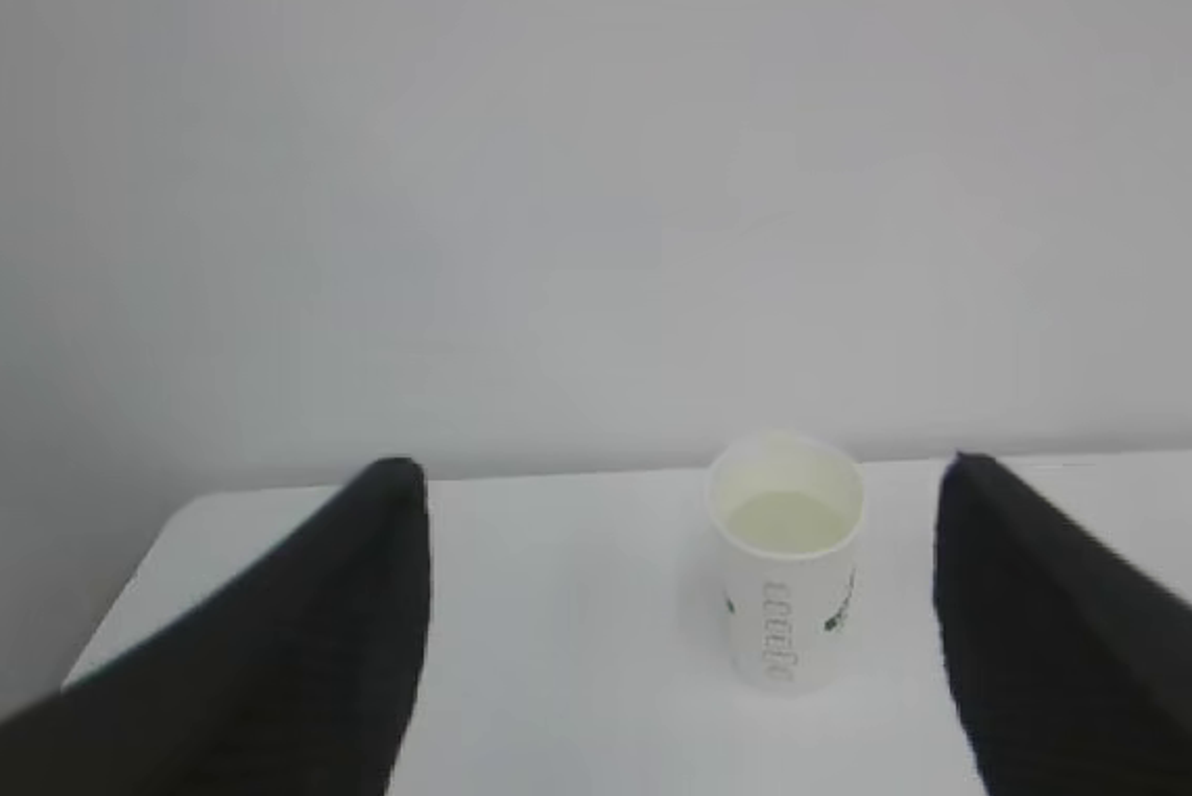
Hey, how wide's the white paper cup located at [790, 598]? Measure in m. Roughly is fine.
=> Looks like 0.06 m.
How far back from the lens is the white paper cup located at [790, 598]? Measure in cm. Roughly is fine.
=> 48 cm from the camera.
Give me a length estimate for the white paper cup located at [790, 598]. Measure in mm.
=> Around 129 mm, longest side.
